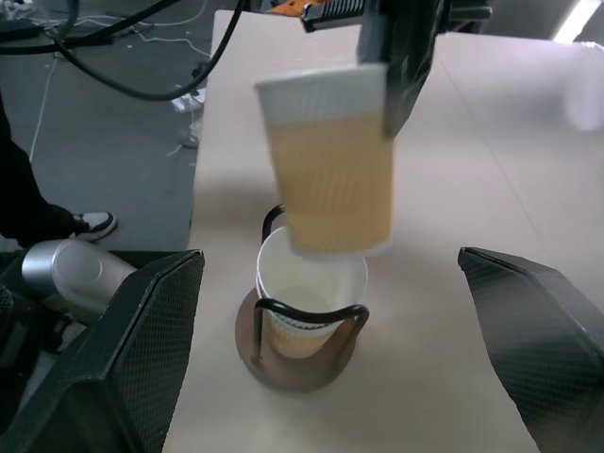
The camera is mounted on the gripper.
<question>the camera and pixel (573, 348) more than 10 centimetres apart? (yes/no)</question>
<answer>no</answer>
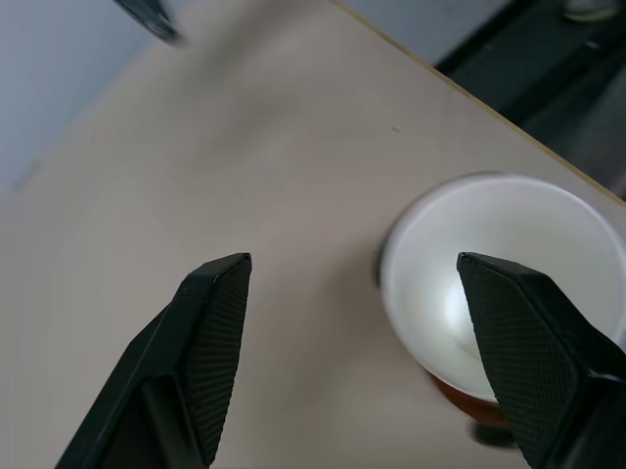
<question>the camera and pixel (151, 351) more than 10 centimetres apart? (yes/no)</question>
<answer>no</answer>
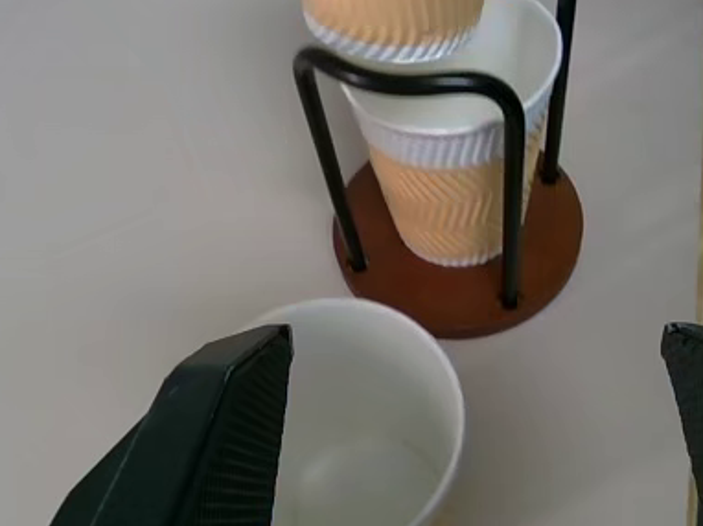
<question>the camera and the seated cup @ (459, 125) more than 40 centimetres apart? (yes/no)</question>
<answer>no</answer>
